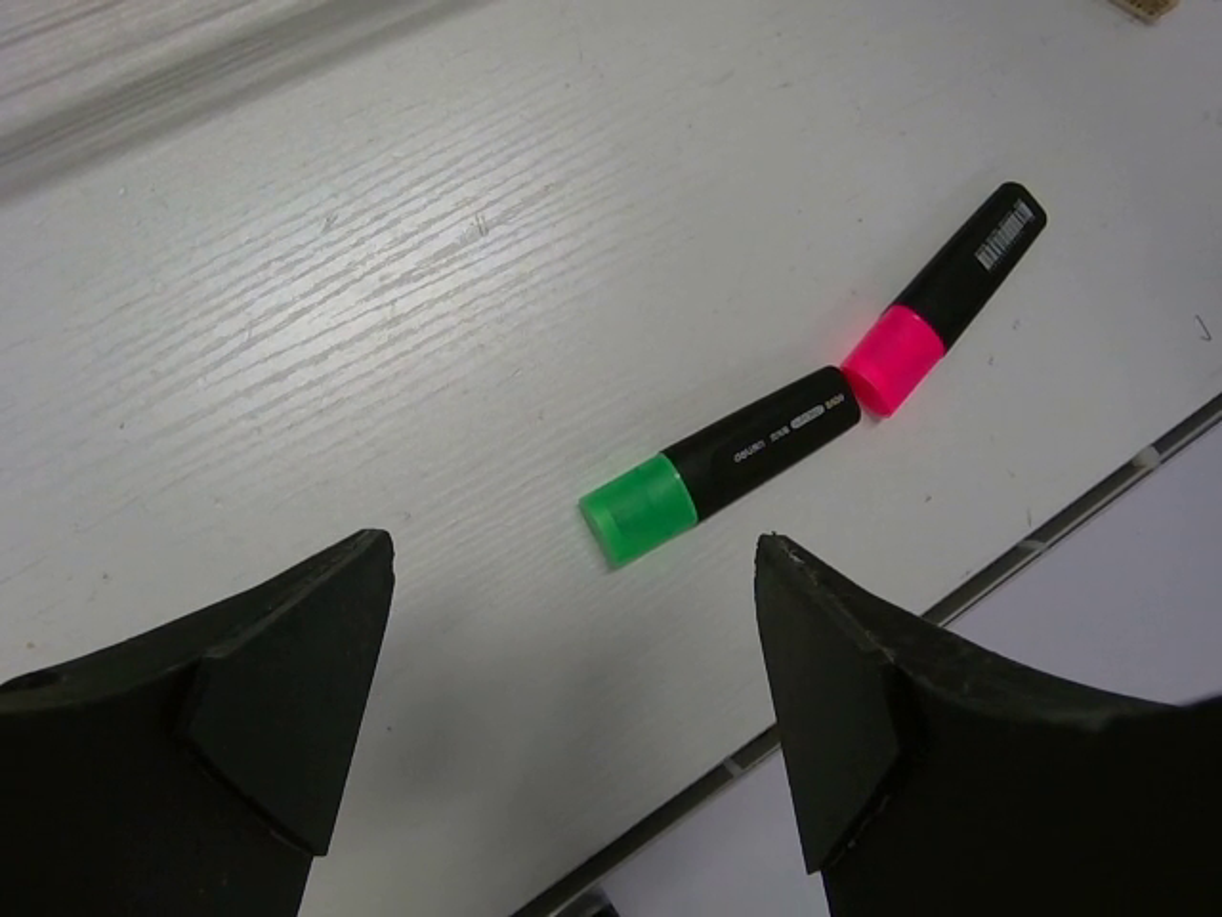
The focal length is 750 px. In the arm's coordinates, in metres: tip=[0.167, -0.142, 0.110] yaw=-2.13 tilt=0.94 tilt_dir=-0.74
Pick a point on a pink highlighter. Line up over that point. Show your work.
Pink highlighter: pixel (948, 297)
Going straight down, the gripper lands at: (506, 526)
Error right in the picture: about 0.157 m
Error up in the picture: about 0.082 m
Picture right, in the arm's axes = (cos(yaw), sin(yaw)) = (cos(-2.13), sin(-2.13)) = (-0.531, -0.848)
Picture up, in the arm's axes = (-sin(yaw), cos(yaw)) = (0.848, -0.531)
Move = error right * picture right + error up * picture up = 0.157 * (-0.531, -0.848) + 0.082 * (0.848, -0.531) = (-0.014, -0.177) m
New position = tip + move = (0.167, -0.142) + (-0.014, -0.177) = (0.153, -0.319) m
Distance to move = sqrt((-0.014)^2 + (-0.177)^2) = 0.178 m
Lined up already (within 0.02 m)? 0.178 >= 0.02, so no
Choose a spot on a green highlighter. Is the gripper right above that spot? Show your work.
Green highlighter: pixel (718, 469)
Going straight down, the gripper lands at: (506, 526)
Error right in the picture: about 0.070 m
Error up in the picture: about 0.019 m
Picture right, in the arm's axes = (cos(yaw), sin(yaw)) = (cos(-2.13), sin(-2.13)) = (-0.531, -0.848)
Picture up, in the arm's axes = (-sin(yaw), cos(yaw)) = (0.848, -0.531)
Move = error right * picture right + error up * picture up = 0.070 * (-0.531, -0.848) + 0.019 * (0.848, -0.531) = (-0.021, -0.069) m
New position = tip + move = (0.167, -0.142) + (-0.021, -0.069) = (0.146, -0.211) m
Distance to move = sqrt((-0.021)^2 + (-0.069)^2) = 0.072 m
Lined up (within 0.02 m)? 0.072 >= 0.02, so no
